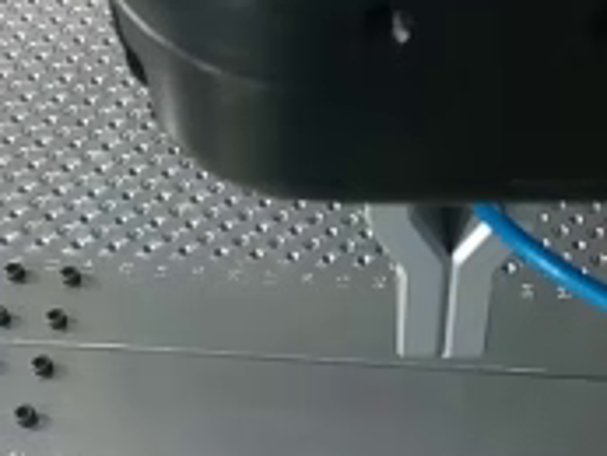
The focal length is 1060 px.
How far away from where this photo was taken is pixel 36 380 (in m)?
0.537

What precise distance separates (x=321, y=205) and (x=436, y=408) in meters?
0.151

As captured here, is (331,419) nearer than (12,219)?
Yes

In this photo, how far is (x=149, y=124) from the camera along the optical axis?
0.668 m

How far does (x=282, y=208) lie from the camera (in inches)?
24.21

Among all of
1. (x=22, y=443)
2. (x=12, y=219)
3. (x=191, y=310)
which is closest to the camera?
(x=22, y=443)

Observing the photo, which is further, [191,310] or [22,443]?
[191,310]

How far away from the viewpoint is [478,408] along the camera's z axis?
0.518 m

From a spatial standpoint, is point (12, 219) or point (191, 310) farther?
point (12, 219)

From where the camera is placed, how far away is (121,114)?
675 millimetres

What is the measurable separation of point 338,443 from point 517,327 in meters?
0.117

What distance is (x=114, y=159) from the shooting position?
25.45 inches

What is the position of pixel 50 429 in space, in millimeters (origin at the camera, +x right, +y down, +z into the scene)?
(-122, 98, 517)

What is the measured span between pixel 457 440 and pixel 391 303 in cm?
9.0

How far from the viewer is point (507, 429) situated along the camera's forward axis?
509 millimetres

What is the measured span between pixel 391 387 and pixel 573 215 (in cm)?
16.1

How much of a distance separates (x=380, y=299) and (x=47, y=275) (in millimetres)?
181

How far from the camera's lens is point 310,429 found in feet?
1.681

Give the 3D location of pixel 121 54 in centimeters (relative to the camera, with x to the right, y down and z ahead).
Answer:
(-11.9, -11.3, 71.5)

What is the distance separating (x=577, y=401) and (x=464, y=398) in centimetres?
5.6

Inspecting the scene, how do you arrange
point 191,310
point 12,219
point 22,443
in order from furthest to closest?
point 12,219 → point 191,310 → point 22,443

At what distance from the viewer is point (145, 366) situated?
0.541 meters

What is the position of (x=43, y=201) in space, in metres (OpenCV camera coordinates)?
(-0.149, -0.015, 0.625)
